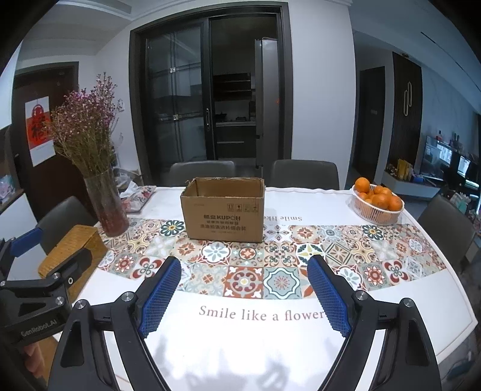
Q1. how wide the brown cardboard box at [219, 208] is? In centimetres, please. A rough figure will do. Digits only.
A1. 23

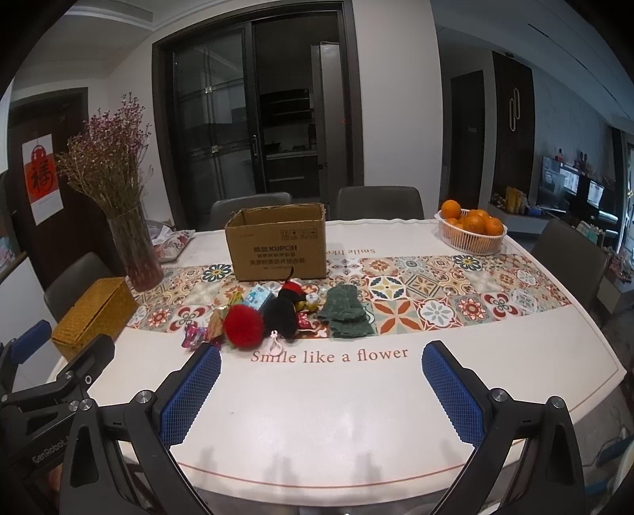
Q2. how wide the cardboard box at [276, 238] is? In centimetres, please. A rough figure will do. Digits only.
A2. 23

